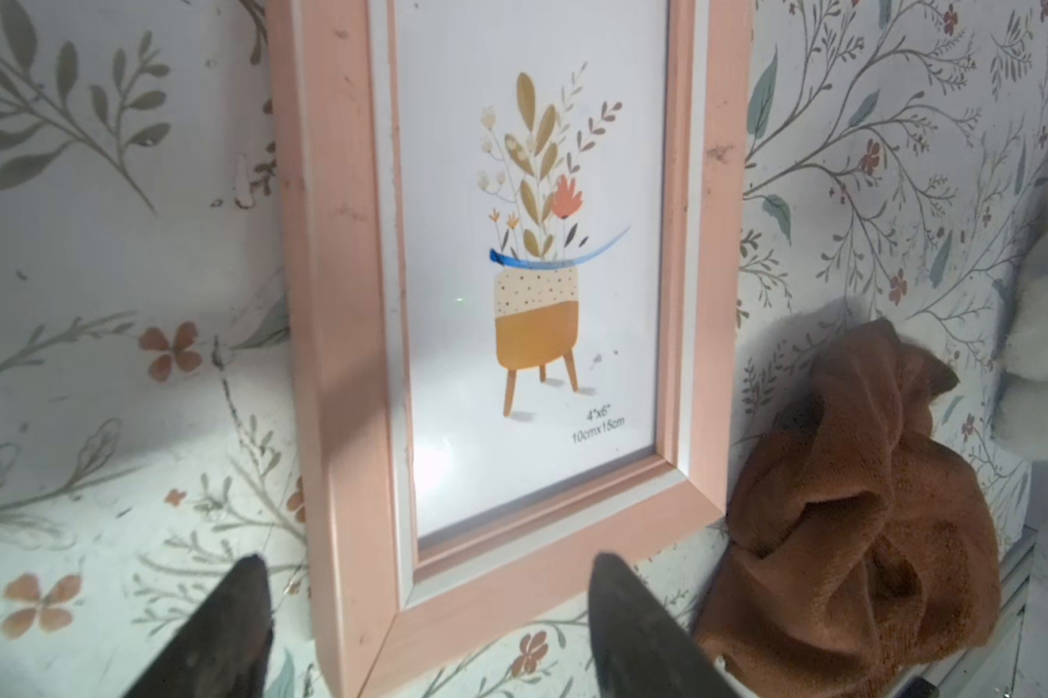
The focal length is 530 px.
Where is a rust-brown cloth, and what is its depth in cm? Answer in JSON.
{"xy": [856, 585], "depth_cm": 19.6}
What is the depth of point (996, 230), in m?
0.332
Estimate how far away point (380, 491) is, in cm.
12.9
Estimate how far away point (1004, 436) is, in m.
0.376
